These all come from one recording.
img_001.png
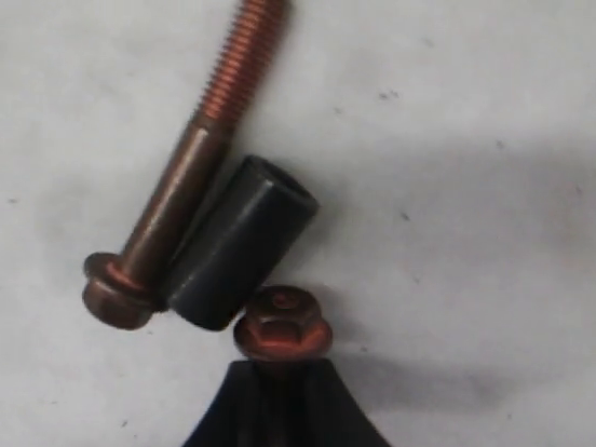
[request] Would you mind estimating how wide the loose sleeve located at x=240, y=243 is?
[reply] around 0.017 metres
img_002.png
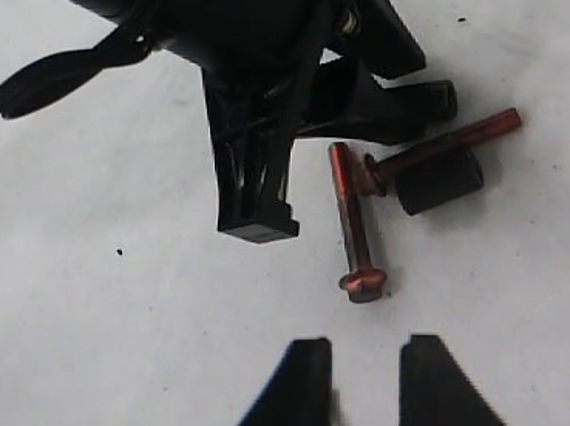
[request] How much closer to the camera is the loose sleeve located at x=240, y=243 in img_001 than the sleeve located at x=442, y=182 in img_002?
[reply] 0.198 metres
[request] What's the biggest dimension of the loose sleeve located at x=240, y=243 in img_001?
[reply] around 0.035 metres
